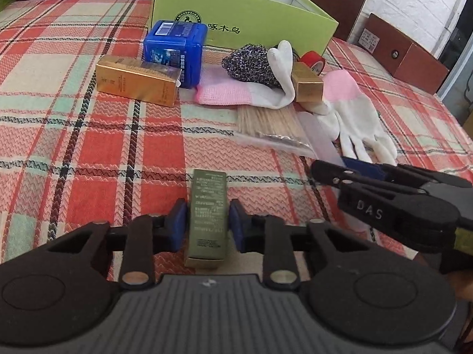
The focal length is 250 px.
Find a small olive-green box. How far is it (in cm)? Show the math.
Pixel: (208, 212)
Edge pixels: (189, 218), (227, 220)
Apparent size = √((227 − 189)² + (220 − 218)²) = 38 px
Physical size ≈ 2.1 cm
Distance = focal length × physical size ÷ apparent size = 250 × 2.1 ÷ 38 = 13.8 cm
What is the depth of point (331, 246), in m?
0.073
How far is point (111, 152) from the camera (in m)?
0.182
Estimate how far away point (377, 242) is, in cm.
17.7
